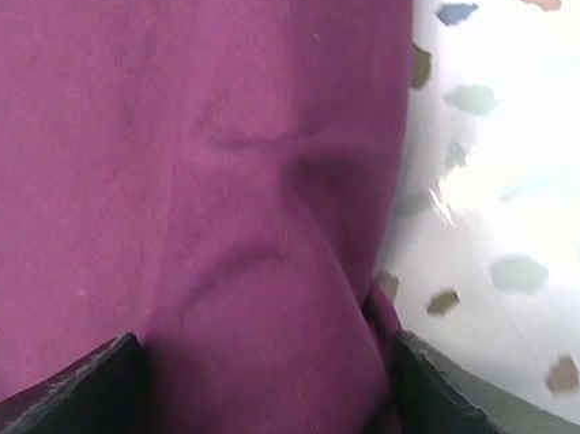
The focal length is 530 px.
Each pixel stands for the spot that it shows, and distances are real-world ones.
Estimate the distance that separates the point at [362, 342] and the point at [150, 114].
about 9.0 centimeters
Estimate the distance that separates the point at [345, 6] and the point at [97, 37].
about 7.7 centimeters
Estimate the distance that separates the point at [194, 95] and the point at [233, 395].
about 7.2 centimeters
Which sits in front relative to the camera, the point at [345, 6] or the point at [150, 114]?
the point at [345, 6]
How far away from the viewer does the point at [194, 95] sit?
about 13.3 centimeters
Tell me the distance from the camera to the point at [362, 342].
about 11.7 centimeters
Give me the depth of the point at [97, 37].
about 16.2 centimeters
